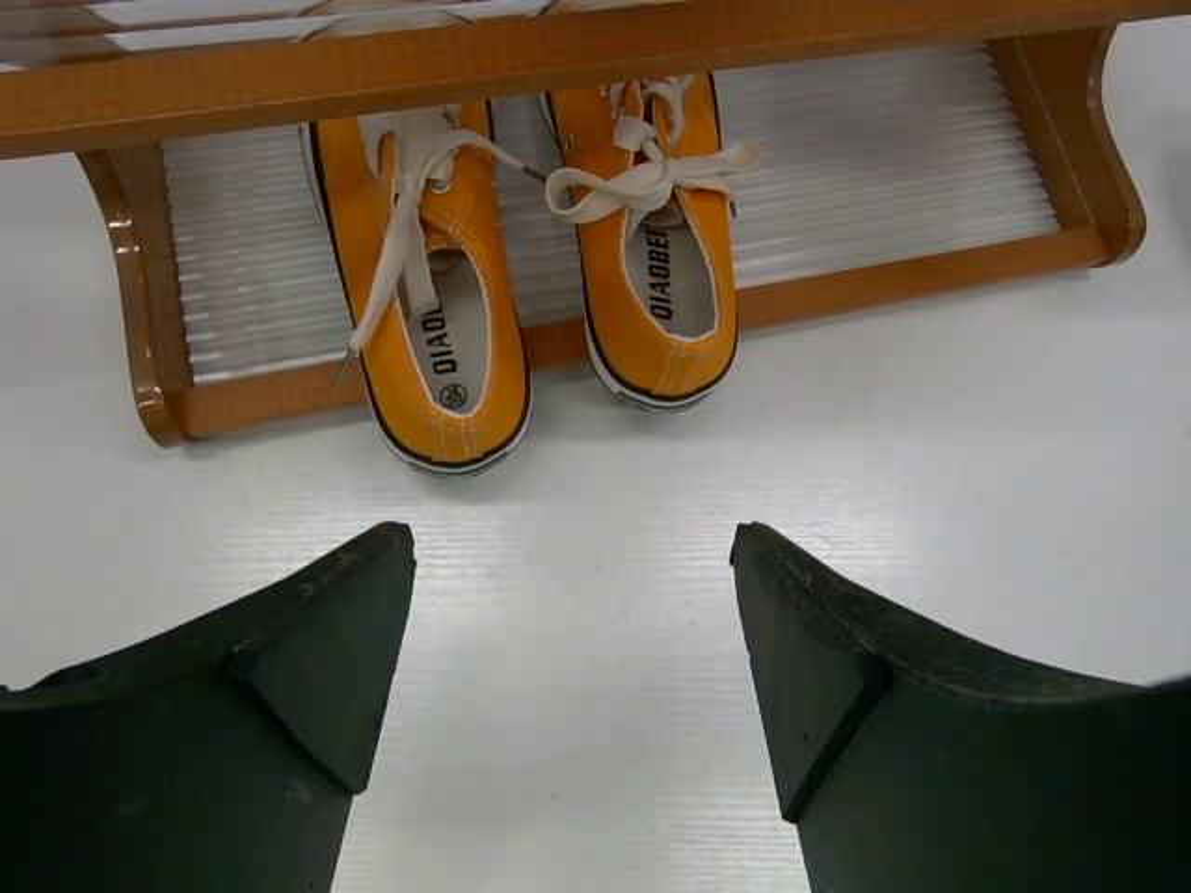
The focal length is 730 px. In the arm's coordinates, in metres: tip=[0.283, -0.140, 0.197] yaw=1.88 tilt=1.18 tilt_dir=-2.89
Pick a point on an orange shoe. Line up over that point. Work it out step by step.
Orange shoe: pixel (646, 168)
Where the gripper would land: (531, 609)
Offset right in the picture ≈ 0.037 m
Offset up in the picture ≈ 0.160 m
Picture right, in the arm's axes = (cos(yaw), sin(yaw)) = (cos(1.88), sin(1.88)) = (-0.304, 0.953)
Picture up, in the arm's axes = (-sin(yaw), cos(yaw)) = (-0.953, -0.304)
Move = offset right × picture right + offset up × picture up = 0.037 × (-0.304, 0.953) + 0.160 × (-0.953, -0.304) = (-0.164, -0.013) m
Goal = tip + move = (0.283, -0.140) + (-0.164, -0.013) = (0.119, -0.153) m
Distance to move = √((-0.164)² + (-0.013)²) = 0.165 m
Lined up before moving (within 0.02 m)? 0.165 ≥ 0.02, so no
